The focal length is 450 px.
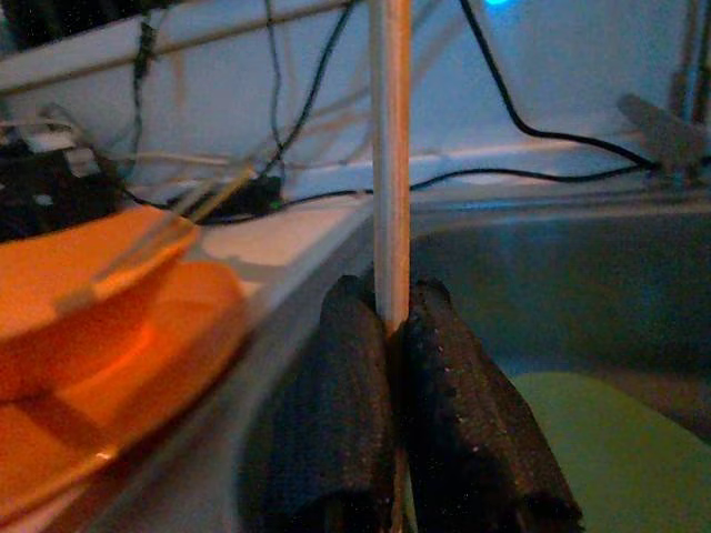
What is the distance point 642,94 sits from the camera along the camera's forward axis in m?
0.380

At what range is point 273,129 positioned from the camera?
19.97 inches

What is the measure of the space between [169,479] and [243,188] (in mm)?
397

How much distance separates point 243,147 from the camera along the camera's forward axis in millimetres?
540

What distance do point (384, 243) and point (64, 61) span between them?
69.1 centimetres

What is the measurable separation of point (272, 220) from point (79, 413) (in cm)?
28.9

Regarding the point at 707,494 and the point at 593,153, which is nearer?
the point at 707,494

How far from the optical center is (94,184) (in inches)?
23.67

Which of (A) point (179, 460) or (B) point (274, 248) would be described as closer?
(A) point (179, 460)

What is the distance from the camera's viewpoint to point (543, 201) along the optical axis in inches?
14.95

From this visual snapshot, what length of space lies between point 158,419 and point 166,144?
49.9cm

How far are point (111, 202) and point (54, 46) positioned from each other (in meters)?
0.210

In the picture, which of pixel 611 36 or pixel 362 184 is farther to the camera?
pixel 362 184

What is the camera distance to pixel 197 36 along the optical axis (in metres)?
0.495

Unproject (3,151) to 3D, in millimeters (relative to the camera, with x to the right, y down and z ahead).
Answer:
(-442, -139, 561)

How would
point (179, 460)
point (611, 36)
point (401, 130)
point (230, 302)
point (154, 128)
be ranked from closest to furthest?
point (401, 130), point (179, 460), point (230, 302), point (611, 36), point (154, 128)

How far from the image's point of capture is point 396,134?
0.261ft

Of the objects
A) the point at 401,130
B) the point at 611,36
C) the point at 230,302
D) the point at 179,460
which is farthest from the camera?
the point at 611,36

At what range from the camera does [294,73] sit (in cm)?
47.7

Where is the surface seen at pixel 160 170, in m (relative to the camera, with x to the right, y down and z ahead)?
(-0.264, -0.124, 0.604)

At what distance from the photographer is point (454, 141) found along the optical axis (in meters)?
0.457

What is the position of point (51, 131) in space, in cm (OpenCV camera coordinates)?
(-43.0, -18.5, 63.0)

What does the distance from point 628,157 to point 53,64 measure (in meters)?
0.698
